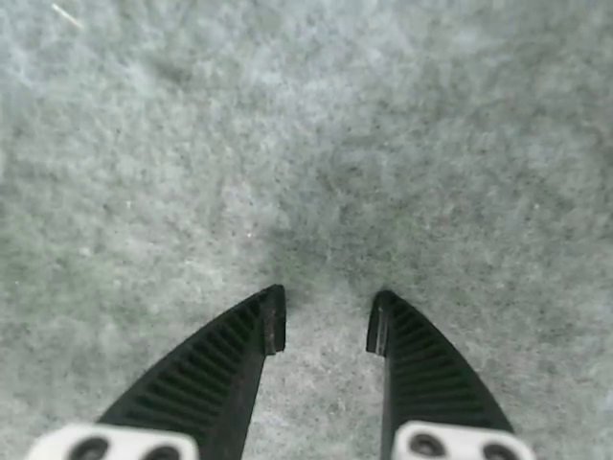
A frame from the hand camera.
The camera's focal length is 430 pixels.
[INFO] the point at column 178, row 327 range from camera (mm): 160
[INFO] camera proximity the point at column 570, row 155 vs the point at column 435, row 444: point at column 435, row 444
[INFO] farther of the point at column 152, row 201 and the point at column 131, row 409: point at column 152, row 201
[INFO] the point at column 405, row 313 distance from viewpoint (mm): 124
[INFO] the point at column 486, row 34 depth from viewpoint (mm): 127
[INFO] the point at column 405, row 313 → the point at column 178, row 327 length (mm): 85
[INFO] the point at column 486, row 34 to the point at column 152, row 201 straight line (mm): 116
